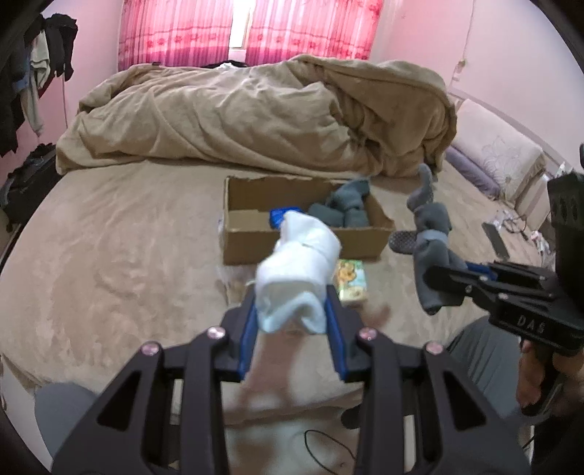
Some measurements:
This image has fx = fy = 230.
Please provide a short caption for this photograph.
Robotic grippers working over a bed

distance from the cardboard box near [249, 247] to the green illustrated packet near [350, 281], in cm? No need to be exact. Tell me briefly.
~14 centimetres

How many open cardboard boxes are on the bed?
There is one open cardboard box on the bed.

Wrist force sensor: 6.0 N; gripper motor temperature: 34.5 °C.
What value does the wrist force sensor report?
6.0 N

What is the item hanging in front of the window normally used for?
It is normally used to block light and provide privacy.

